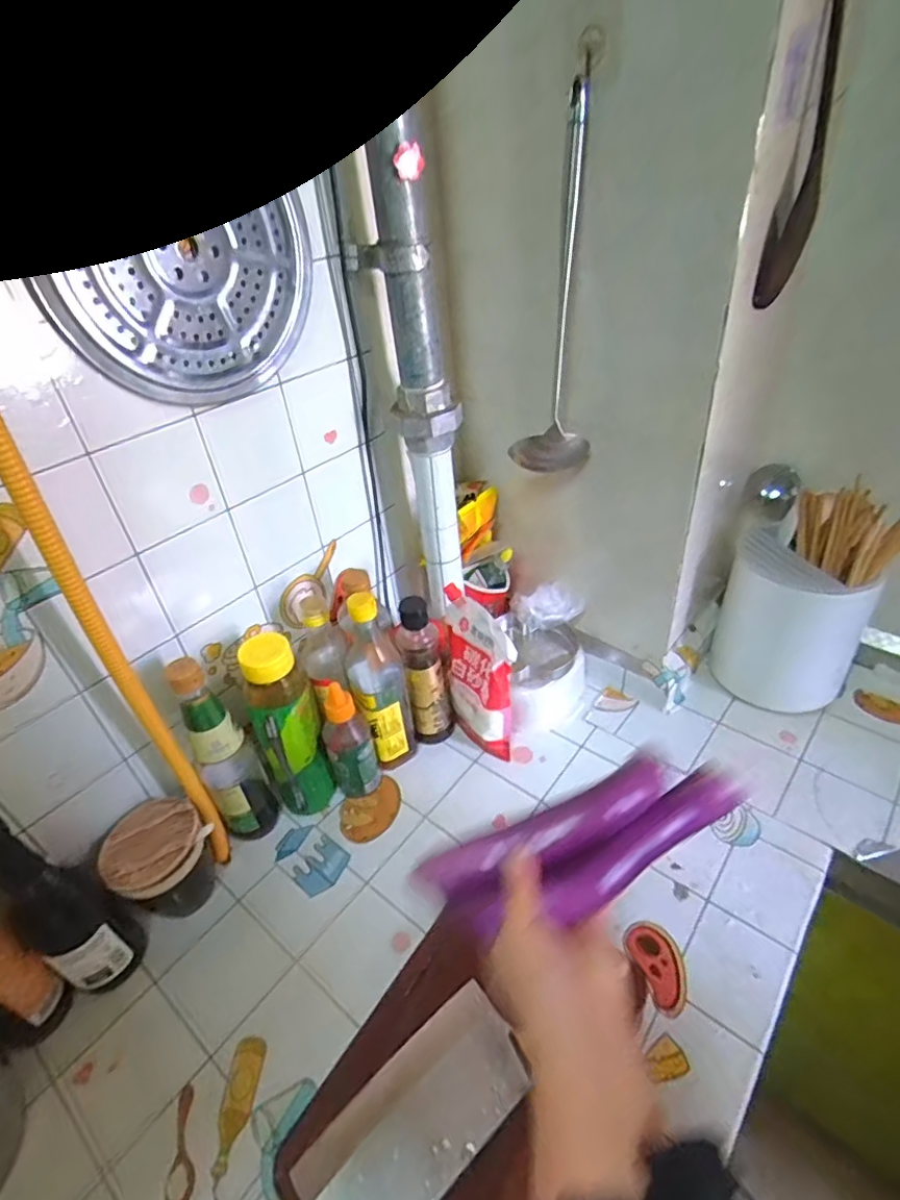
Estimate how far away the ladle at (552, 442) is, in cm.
61.4
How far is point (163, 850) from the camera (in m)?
0.582
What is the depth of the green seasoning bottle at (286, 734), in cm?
67.2
